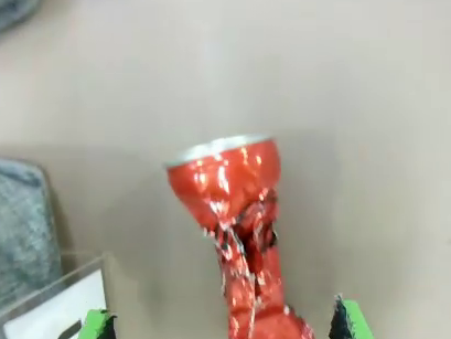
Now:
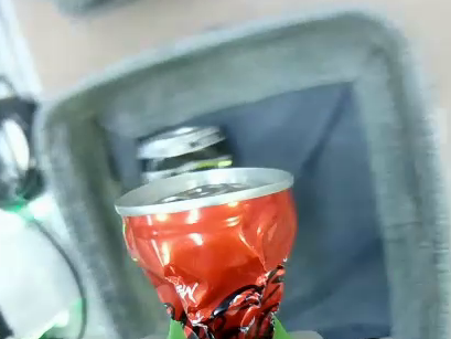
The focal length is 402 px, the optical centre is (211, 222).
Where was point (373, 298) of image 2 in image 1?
out of view
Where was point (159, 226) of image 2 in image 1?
moved
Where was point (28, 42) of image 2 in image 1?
out of view
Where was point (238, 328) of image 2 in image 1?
moved
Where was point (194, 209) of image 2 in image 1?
moved
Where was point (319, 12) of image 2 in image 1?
out of view
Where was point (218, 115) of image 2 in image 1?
out of view
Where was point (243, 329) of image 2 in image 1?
moved
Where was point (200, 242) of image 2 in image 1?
moved
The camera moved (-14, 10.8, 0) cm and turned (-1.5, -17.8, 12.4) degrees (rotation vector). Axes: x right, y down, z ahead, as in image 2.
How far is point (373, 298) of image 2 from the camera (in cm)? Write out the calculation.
In image 1: out of view, so can't triangulate
Depth by eye ≈ 29.0 cm
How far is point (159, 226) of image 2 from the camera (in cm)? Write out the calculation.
In image 1: it moved, so can't triangulate
Depth by eye ≈ 10.4 cm
